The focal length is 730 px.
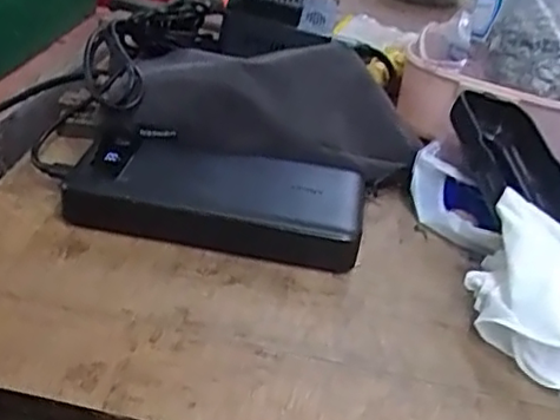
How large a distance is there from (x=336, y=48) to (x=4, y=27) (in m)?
0.312

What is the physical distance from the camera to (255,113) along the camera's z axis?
0.429m

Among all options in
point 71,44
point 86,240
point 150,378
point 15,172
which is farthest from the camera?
point 71,44

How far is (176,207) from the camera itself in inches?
14.40

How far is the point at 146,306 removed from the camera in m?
0.330

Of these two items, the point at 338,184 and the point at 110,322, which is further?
the point at 338,184

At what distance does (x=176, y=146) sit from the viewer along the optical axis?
42.1 cm

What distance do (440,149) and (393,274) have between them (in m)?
0.093

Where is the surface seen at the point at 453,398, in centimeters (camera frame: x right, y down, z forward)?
(7.2, 7.8, 30.6)

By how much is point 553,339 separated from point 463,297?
0.064m

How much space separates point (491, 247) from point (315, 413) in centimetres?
14.8

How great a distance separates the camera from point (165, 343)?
311mm

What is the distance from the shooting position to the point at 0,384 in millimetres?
278

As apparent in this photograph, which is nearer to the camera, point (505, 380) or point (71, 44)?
point (505, 380)

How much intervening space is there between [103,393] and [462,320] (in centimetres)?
17.1

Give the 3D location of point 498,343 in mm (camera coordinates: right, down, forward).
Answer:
(98, 60, 333)

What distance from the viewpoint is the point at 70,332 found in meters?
0.309

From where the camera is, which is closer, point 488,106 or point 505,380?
point 505,380

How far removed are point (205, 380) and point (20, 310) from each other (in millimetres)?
90

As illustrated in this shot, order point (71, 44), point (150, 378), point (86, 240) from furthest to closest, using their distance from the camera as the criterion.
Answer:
point (71, 44), point (86, 240), point (150, 378)

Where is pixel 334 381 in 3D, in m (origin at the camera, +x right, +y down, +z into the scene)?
(0.022, 0.072, 0.305)

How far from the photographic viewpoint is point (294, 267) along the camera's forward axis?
367mm

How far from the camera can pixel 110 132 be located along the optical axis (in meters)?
0.414
